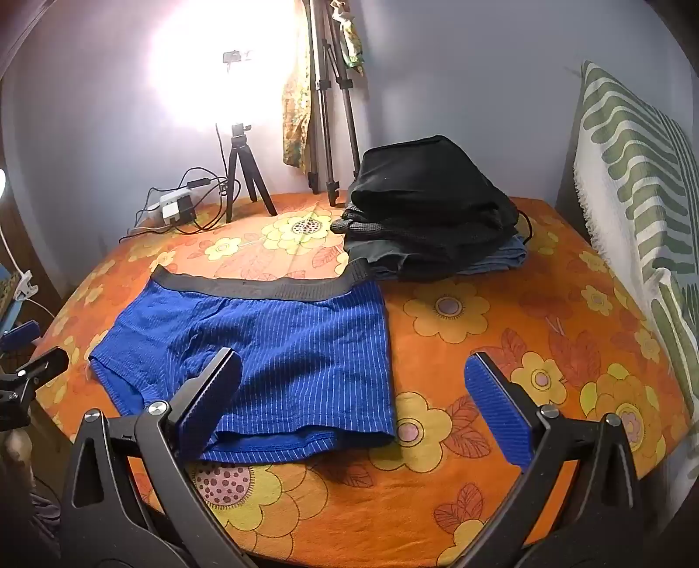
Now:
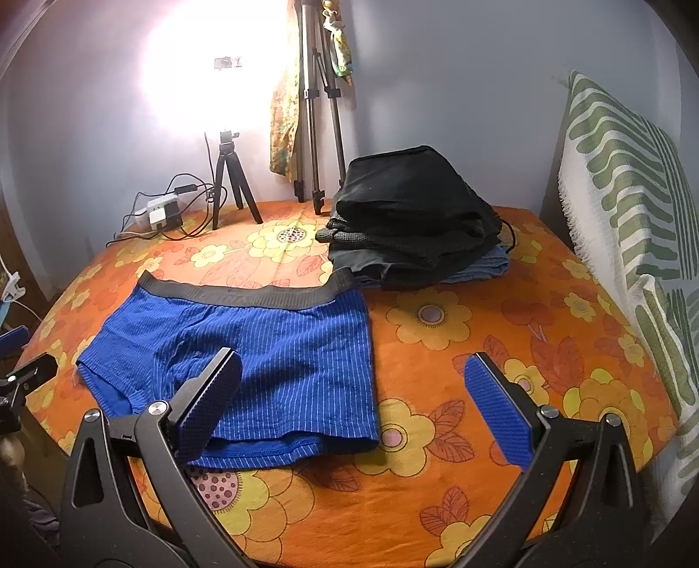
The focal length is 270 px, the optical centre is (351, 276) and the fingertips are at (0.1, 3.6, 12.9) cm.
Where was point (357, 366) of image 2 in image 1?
[373, 359]
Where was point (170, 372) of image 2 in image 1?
[183, 366]
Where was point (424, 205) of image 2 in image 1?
[441, 195]
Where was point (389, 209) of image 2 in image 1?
[404, 200]
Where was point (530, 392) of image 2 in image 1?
[546, 387]
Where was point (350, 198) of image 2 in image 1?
[365, 188]
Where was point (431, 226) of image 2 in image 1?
[447, 216]
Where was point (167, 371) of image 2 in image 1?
[180, 364]
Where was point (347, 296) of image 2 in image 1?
[363, 287]
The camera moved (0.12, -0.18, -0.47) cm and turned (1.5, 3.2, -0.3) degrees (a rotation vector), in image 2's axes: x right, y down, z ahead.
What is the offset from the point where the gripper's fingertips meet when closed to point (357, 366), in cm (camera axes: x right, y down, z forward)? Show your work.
Same point in image 1: (373, 359)
Lens distortion: small
With the camera's turn undone = (373, 359) rotated by (-1.5, -3.2, 0.3) degrees = (358, 367)
Parallax in x = 358 - 357 = 1 px, too small to triangulate
Estimated depth ~ 24.2 cm
Right of the camera ~ 0.5 cm
Down from the camera ~ 8.4 cm
Offset = (right, down, depth) - fingertips = (0.5, 8.4, 24.2) - (0.1, 3.6, 12.9) = (0.4, 4.8, 11.3) cm
Between the fingers? no
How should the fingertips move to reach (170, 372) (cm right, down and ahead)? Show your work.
Same point in image 1: (183, 366)
Lens distortion: too large to triangulate
Estimated depth ~ 22.8 cm
Right of the camera ~ -19.5 cm
Down from the camera ~ 10.4 cm
Offset = (right, down, depth) - fingertips = (-19.5, 10.4, 22.8) - (0.1, 3.6, 12.9) = (-19.6, 6.8, 9.9) cm
Between the fingers? no
